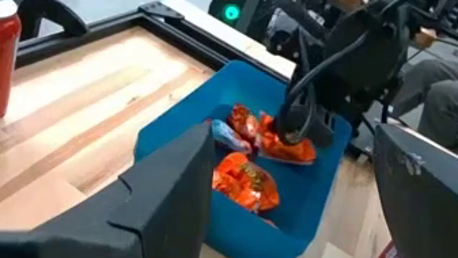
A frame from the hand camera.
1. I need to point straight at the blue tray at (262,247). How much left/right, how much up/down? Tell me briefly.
I'd say 0.7 centimetres left and 22.3 centimetres down.
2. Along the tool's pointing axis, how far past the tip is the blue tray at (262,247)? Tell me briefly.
Approximately 21.4 centimetres.
